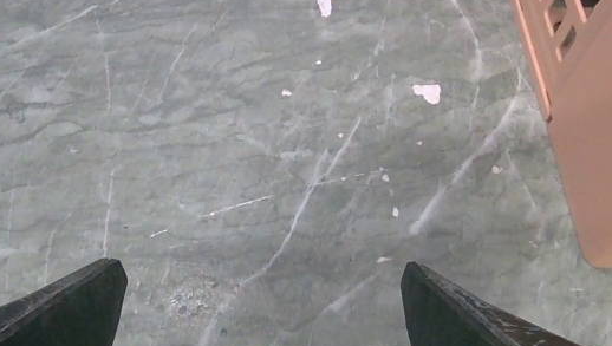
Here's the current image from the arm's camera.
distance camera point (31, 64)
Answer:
approx. 24.7 cm
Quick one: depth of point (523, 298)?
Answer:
approx. 18.5 cm
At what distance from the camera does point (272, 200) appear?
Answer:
approx. 20.7 cm
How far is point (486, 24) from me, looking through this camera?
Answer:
approx. 25.2 cm
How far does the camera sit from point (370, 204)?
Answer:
approx. 20.5 cm
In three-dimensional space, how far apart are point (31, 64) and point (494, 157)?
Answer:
approx. 21.9 cm
